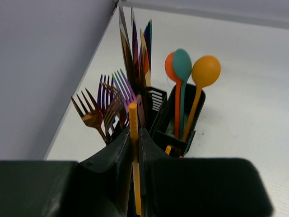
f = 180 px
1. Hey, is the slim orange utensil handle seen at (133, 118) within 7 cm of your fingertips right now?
Yep.
